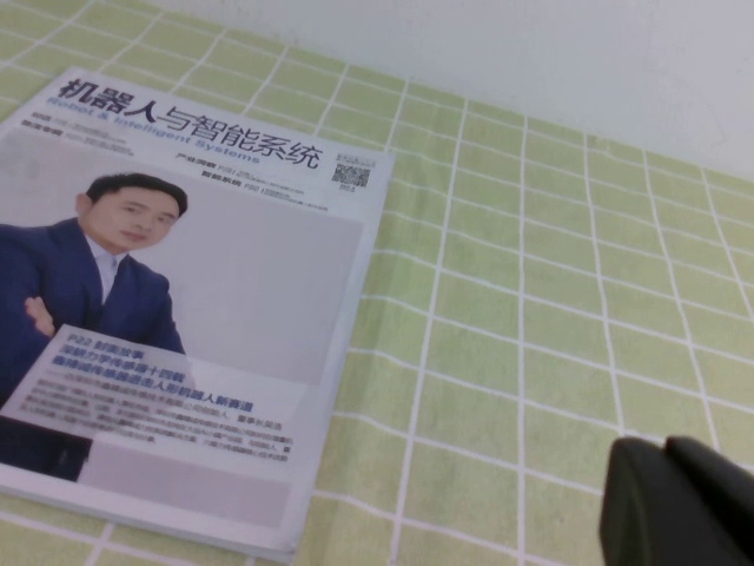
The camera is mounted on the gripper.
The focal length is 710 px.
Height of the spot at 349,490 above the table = 0.000m.
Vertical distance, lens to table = 0.230m.
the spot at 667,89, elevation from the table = 0.050m.
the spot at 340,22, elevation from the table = 0.029m.
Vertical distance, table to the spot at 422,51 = 0.025m.
